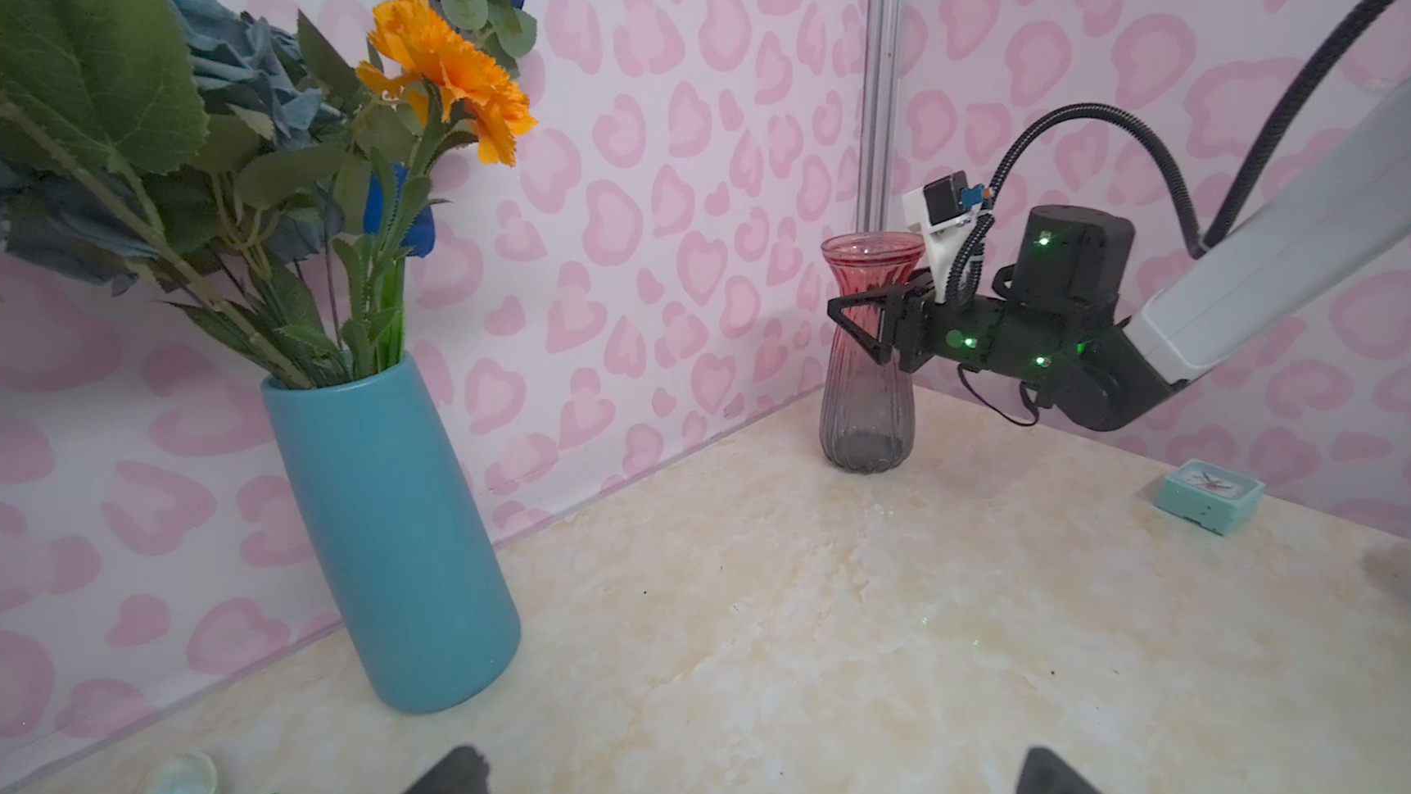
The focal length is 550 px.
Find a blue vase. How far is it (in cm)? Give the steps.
Pixel: (397, 531)
Endpoints: (339, 386), (463, 699)
Apparent size = √((463 - 339)² + (699 - 386)²) = 337 px
Real size ≈ 20.8 cm
Depth = focal length × real size / apparent size = 550 × 20.8 / 337 = 33.9 cm
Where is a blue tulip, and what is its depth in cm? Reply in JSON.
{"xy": [418, 241], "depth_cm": 30.5}
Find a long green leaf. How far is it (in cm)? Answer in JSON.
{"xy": [113, 19], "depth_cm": 17.7}
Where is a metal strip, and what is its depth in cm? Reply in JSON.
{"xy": [877, 142], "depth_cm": 73.4}
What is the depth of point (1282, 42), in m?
0.475
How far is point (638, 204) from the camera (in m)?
0.551
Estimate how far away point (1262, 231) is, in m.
0.306
